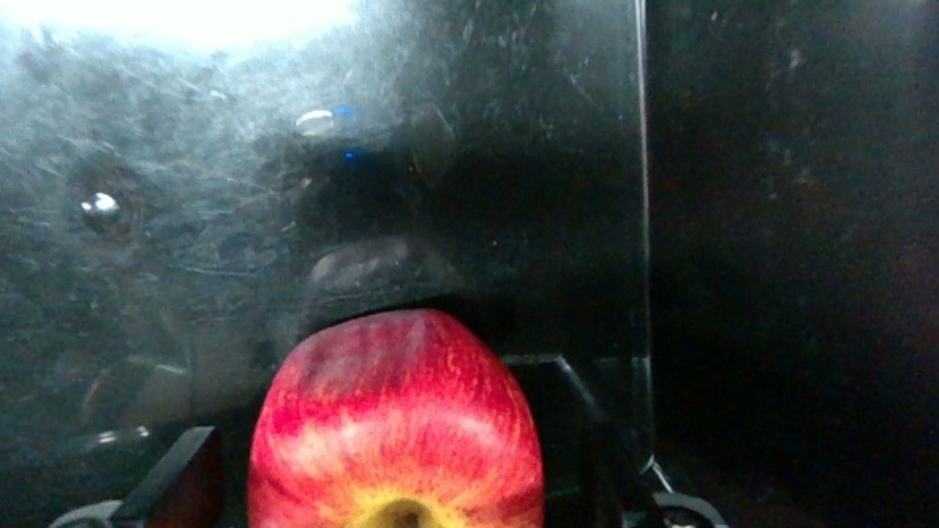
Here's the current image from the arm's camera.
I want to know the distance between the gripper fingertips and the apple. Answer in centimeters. 5.0 cm
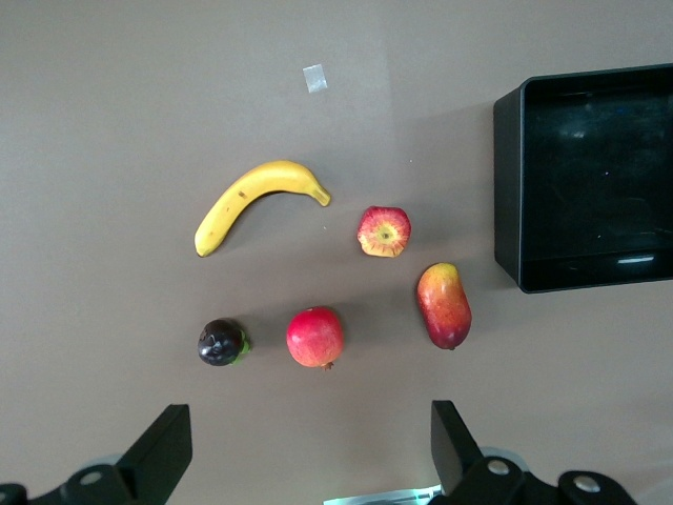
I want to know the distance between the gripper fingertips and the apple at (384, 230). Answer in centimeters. 35.3 cm
